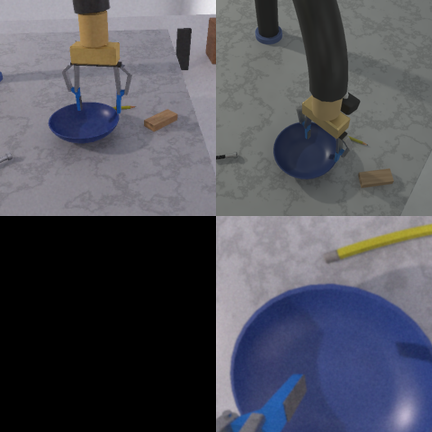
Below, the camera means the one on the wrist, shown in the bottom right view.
Query: Give me the depth of the pencil seen at x=389, y=239.
A. 0.075 m B. 0.140 m
Result: B.
Query: Find the depth of the bowl seen at x=347, y=379.
A. 0.299 m B. 0.168 m
Result: B.
Query: Determine the distance from the bowl seen at x=347, y=379 to the spot at x=360, y=334.
A. 0.060 m B. 0.026 m C. 0.092 m D. 0.039 m
Result: D.
Query: Please compute the straight-line distance between the spot at x=348, y=218 and the pencil seen at x=389, y=239.
A. 0.036 m B. 0.022 m
Result: A.
Query: Work out how far the spot at x=360, y=334 is from the camera's viewpoint.
A. 0.105 m B. 0.157 m
Result: B.
Query: Determine whether the spot at x=324, y=306 is located at a distance greater than 0.29 m from the camera.
A. No B. Yes
Result: A.
